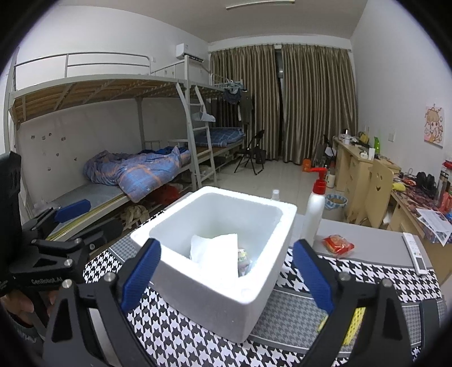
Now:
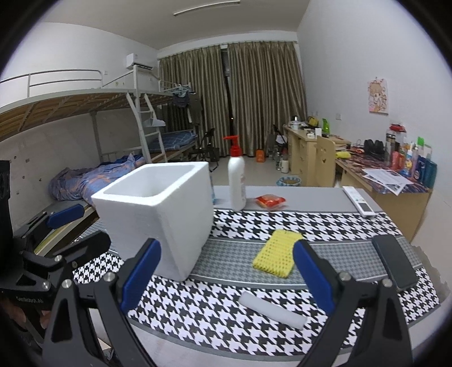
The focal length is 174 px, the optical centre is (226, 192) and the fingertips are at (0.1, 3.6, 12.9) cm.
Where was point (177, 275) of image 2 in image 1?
[236, 337]
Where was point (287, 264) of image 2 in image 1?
[351, 331]
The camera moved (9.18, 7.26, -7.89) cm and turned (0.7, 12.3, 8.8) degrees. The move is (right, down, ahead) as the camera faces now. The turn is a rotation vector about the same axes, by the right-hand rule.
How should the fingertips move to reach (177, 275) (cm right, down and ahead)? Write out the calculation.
Same point in image 1: (236, 337)
Lens distortion: too large to triangulate
Estimated depth ≈ 25.8 cm
Right of the camera ≈ -8.1 cm
Down from the camera ≈ 13.9 cm
Offset = (right, down, depth) − fingertips = (-8.1, 13.9, 25.8) − (0.1, 3.6, 12.9) = (-8.2, 10.3, 12.9) cm
If I closed now, would that point be between the fingertips? no
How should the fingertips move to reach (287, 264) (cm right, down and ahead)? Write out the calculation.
Same point in image 1: (351, 331)
Lens distortion: too large to triangulate
Estimated depth ≈ 26.9 cm
Right of the camera ≈ 10.5 cm
Down from the camera ≈ 12.5 cm
Offset = (right, down, depth) − fingertips = (10.5, 12.5, 26.9) − (0.1, 3.6, 12.9) = (10.4, 8.9, 14.0) cm
If I closed now, would that point be between the fingertips? no
